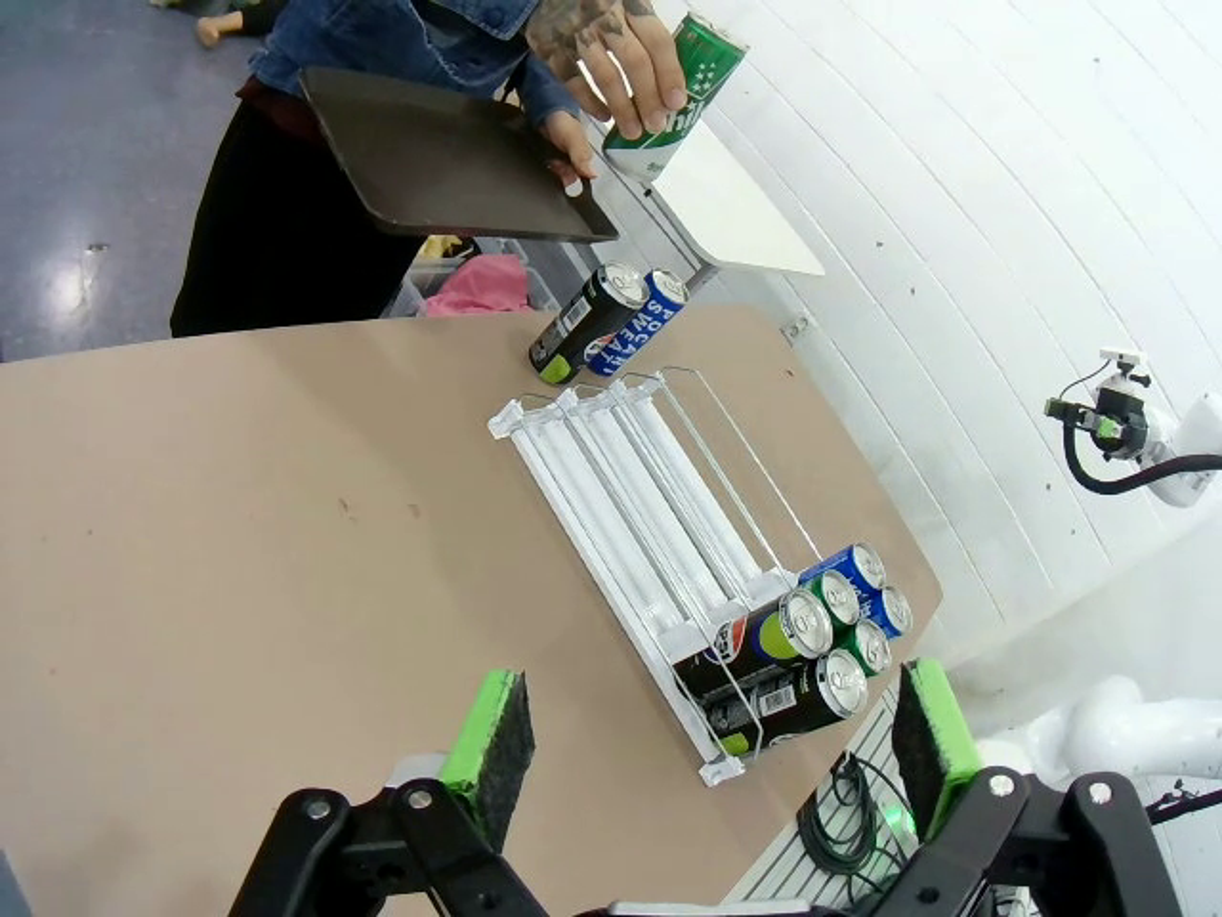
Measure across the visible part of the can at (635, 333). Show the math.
Physical span ≈ 13.4 cm
Edges: (608, 375), (675, 275)
Apparent span = sqrt((675 - 608)^2 + (375 - 275)^2) = 120 px
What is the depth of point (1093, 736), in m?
0.689
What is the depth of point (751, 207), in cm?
153.4
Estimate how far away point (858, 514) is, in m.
0.983
